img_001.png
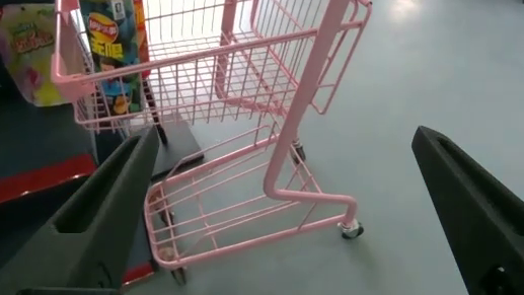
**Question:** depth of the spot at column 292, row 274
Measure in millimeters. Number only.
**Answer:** 1020

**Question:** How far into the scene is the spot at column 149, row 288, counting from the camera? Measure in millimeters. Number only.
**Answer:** 964

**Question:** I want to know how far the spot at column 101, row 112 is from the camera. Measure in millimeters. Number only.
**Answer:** 536

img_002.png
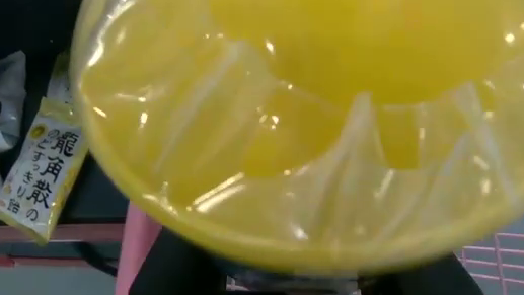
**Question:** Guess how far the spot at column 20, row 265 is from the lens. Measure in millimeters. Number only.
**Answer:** 1005

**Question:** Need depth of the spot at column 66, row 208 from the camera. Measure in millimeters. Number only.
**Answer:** 459

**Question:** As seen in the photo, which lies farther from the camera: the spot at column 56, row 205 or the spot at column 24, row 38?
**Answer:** spot at column 24, row 38

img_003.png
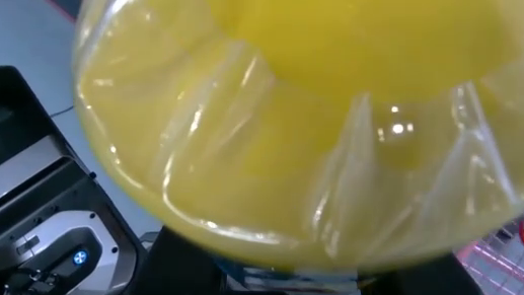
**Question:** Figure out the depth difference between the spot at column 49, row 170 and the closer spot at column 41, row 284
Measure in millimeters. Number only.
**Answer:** 61

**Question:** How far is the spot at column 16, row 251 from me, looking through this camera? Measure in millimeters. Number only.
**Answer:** 420

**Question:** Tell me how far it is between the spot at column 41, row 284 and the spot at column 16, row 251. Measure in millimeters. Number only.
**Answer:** 56

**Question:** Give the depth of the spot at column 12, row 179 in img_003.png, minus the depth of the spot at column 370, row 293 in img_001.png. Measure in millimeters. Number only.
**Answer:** -534

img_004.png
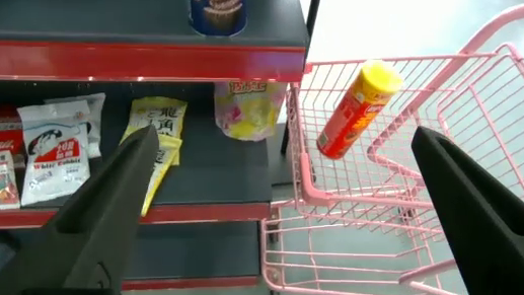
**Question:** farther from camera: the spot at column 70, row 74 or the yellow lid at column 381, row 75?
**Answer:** yellow lid at column 381, row 75

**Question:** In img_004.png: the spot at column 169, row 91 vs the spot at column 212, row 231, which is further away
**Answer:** spot at column 212, row 231

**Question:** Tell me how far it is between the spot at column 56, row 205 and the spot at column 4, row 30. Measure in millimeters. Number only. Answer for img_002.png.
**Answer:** 302

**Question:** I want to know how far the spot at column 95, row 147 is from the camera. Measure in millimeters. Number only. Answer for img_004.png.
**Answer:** 711

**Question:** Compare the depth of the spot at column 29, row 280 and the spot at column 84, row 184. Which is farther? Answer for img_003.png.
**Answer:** spot at column 84, row 184

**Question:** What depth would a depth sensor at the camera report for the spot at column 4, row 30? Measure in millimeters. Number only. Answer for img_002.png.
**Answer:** 518

